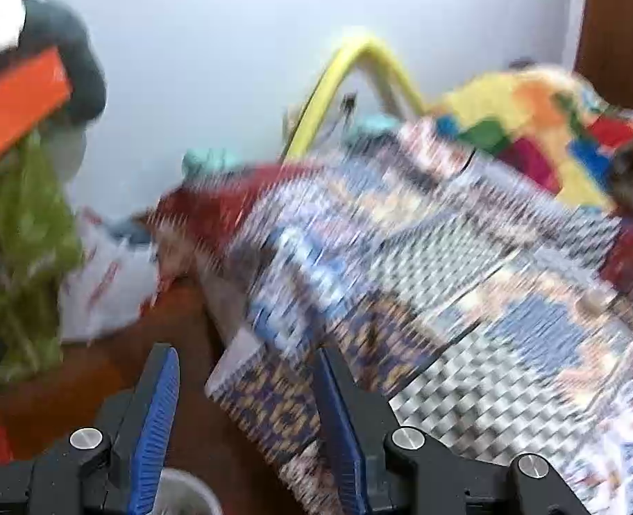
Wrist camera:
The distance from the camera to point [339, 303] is 0.487 m.
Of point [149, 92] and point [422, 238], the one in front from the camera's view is point [422, 238].
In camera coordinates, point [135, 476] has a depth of 0.071 m.
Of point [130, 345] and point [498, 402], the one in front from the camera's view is point [498, 402].
